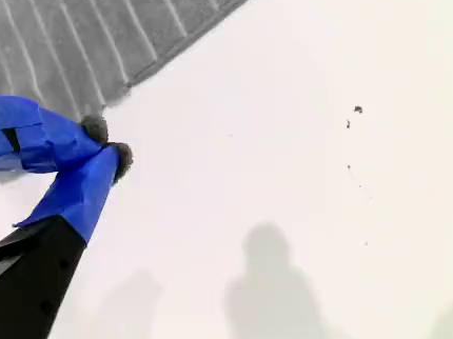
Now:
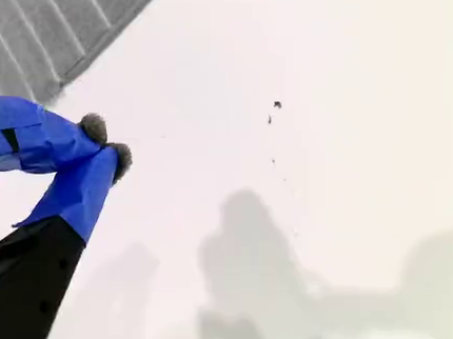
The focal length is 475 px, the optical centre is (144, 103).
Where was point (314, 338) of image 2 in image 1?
out of view
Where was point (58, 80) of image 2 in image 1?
[126, 81]
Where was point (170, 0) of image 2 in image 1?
[249, 15]
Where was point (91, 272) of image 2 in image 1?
[138, 274]
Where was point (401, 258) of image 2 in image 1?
out of view
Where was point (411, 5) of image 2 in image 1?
out of view
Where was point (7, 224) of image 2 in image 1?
hidden
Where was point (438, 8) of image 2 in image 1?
out of view
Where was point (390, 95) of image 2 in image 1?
out of view
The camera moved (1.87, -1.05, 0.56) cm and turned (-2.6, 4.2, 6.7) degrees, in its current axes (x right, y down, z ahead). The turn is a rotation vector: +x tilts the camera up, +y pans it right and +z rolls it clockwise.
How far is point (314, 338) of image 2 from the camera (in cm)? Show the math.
Same point in image 1: out of view, so can't triangulate
Depth by eye ≈ 22.5 cm
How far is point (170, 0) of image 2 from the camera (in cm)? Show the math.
Same point in image 1: (249, 15)
Lens distortion: small
With the camera's turn undone = (249, 15) rotated by (2.6, -4.2, -6.7) degrees = (202, -16)
Parallax in x = 202 - 170 = 32 px
Pixels from centre = 202 - 144 = 58 px
Depth = (focal length × move right - pixels from centre × move ahead) / parallax = (475 × 1.87 - 58 × 0.56) / 32 = (888.25 - 32.48) / 32 = 855.77 / 32 = 26.7 cm
